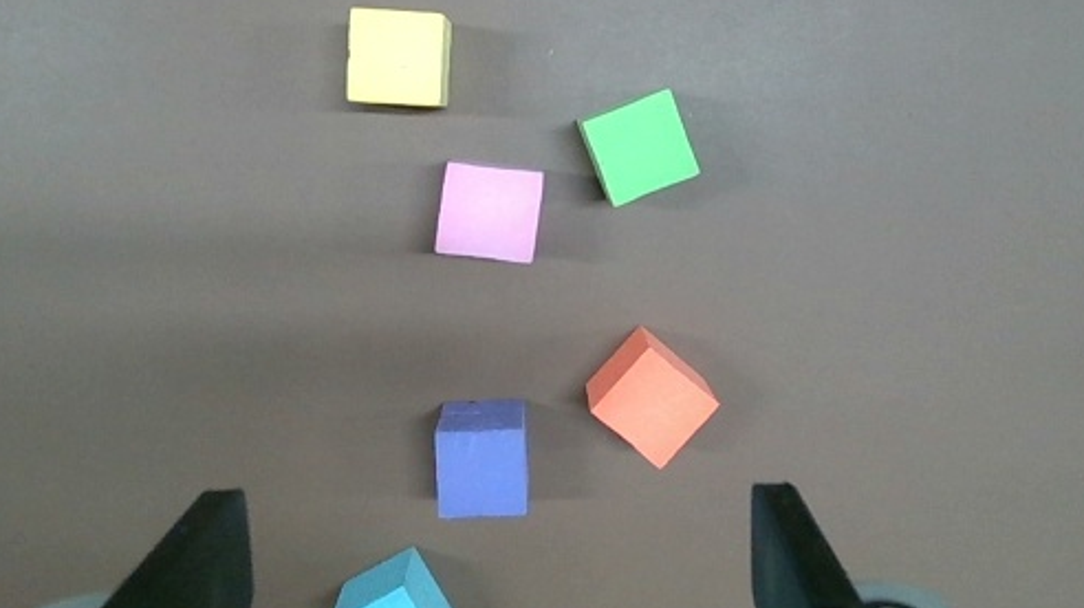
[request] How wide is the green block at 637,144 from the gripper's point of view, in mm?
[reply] 60 millimetres.
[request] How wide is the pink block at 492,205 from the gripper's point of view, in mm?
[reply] 62 millimetres.
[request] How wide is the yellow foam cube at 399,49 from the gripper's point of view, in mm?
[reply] 61 millimetres.
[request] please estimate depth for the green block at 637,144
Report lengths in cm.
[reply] 54.4 centimetres.
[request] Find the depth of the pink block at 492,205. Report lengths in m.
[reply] 0.544 metres.
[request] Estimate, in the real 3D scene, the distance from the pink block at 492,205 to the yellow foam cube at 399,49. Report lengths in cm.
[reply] 11.3 centimetres.
